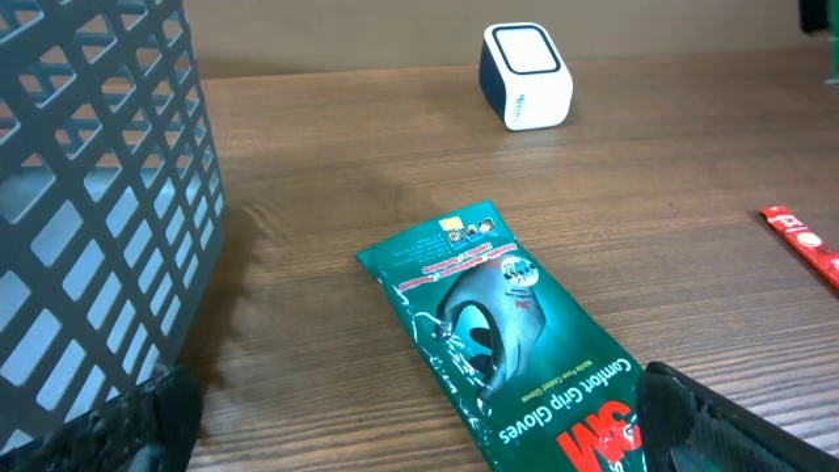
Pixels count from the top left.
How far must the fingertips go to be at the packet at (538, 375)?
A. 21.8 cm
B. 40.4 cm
A. 21.8 cm

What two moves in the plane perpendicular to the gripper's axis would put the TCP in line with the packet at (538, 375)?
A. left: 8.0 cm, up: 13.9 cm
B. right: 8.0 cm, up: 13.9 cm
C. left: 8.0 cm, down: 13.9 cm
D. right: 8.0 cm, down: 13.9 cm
D. right: 8.0 cm, down: 13.9 cm

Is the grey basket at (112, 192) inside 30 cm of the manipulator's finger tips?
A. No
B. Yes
B. Yes

